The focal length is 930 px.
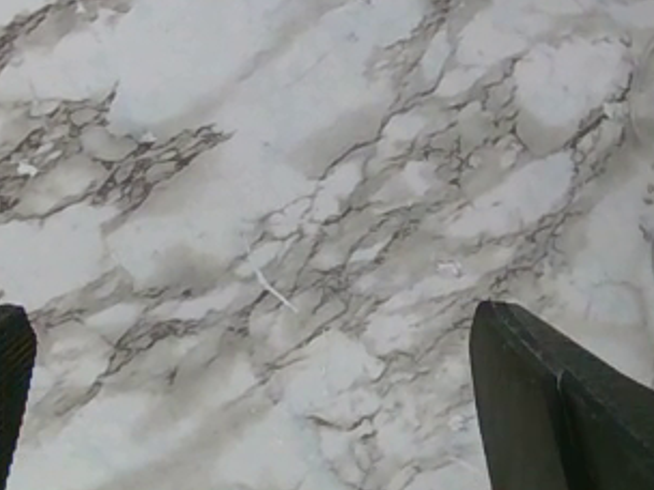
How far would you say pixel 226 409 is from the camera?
1.269 feet

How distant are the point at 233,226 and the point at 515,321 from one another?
0.943 ft

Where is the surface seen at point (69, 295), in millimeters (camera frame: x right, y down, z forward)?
(-109, 21, 392)

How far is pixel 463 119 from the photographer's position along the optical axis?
1.475ft

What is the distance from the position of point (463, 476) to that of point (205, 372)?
116 millimetres

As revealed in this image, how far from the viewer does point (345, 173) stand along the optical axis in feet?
1.413

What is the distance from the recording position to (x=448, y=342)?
0.412m

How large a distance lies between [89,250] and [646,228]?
258 millimetres

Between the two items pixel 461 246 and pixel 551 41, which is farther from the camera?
pixel 551 41

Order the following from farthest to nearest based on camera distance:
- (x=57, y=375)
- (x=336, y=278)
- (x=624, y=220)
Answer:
(x=624, y=220) > (x=336, y=278) > (x=57, y=375)

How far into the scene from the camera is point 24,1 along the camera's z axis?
1.422 ft

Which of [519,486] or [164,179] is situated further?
[164,179]

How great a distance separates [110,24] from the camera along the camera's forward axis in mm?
436

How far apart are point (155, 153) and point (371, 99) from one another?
0.347 feet

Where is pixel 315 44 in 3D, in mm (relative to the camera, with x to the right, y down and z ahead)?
(-6, -98, 450)

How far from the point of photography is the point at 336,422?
39.2 cm

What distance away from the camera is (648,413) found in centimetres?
9.9

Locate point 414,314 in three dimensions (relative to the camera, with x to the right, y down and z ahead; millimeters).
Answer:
(38, 30, 413)

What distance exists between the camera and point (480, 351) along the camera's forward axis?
0.486 feet

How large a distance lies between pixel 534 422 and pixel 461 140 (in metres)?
0.340

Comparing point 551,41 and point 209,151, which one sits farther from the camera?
point 551,41

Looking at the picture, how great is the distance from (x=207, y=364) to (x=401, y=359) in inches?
3.26

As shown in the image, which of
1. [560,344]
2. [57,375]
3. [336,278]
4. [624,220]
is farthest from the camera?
[624,220]
